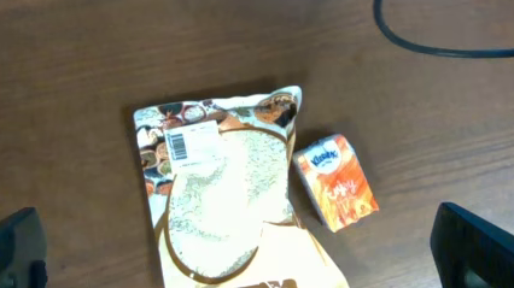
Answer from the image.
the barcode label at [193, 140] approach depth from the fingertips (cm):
23.0
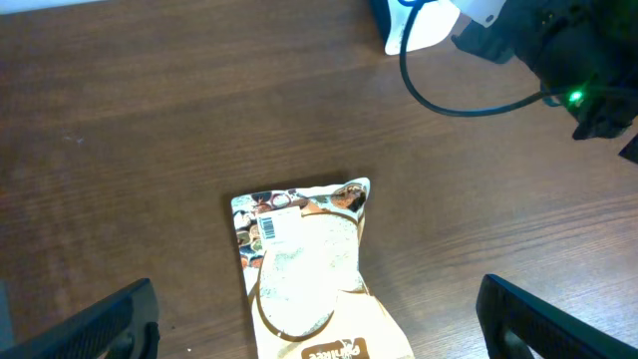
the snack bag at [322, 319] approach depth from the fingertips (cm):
17.0
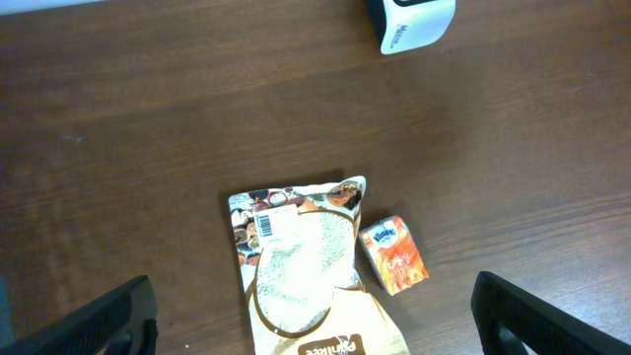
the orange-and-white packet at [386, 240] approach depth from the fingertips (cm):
21.5
